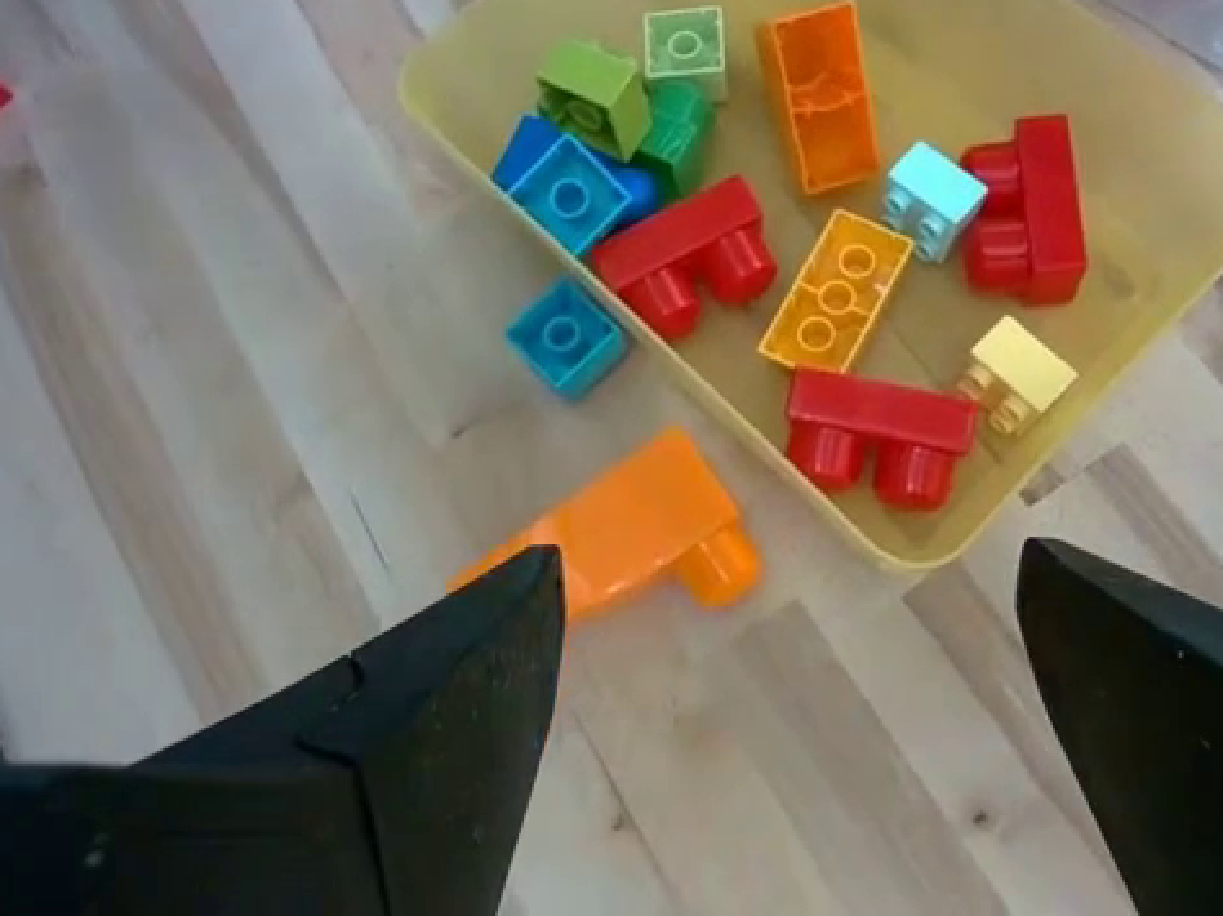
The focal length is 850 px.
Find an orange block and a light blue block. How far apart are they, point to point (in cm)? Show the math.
Orange block: pixel (806, 39), depth ~ 30.4 cm
Light blue block: pixel (932, 192), depth ~ 30.0 cm
Offset across the image ~ 7.2 cm
Depth offset = 30.4 - 30.0 = 0.4 cm
Distance = sqrt(offset across the image**2 + depth offset**2) = sqrt(7.2**2 + 0.4**2) = 7.2 cm
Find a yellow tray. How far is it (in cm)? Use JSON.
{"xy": [984, 55], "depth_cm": 35.0}
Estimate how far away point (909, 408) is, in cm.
28.0
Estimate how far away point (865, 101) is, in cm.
31.1
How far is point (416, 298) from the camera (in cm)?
34.4
